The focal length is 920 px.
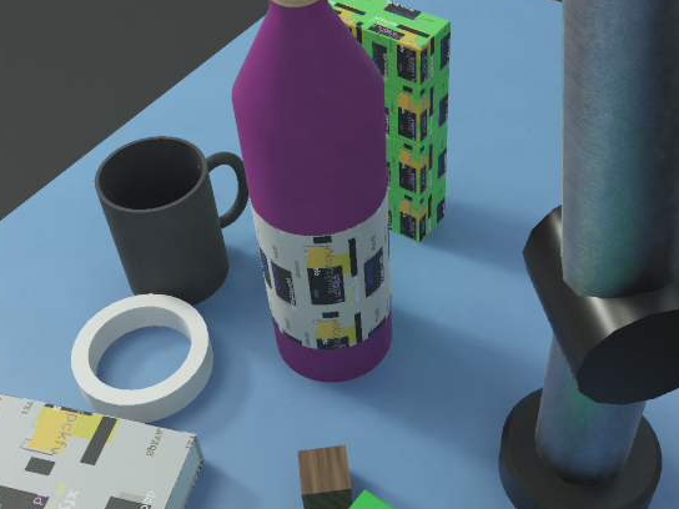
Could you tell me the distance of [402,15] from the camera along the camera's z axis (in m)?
0.641

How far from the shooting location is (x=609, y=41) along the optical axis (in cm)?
32.6

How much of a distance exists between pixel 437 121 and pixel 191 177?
0.197 m

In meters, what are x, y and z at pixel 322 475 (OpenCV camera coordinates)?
(-0.011, 0.140, 0.581)

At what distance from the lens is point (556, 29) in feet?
3.103

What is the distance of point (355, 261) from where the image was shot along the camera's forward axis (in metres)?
0.578

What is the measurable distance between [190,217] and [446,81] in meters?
0.211

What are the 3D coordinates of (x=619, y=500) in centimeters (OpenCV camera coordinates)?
(16.9, 14.9, 55.4)

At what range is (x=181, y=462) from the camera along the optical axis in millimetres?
592

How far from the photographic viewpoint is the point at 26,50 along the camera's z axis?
7.738 feet

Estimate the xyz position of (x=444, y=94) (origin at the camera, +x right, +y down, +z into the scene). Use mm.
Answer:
(78, -118, 674)

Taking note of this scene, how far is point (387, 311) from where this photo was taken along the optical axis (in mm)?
651

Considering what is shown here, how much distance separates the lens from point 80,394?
2.208 feet

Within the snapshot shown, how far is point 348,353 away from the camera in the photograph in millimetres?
644
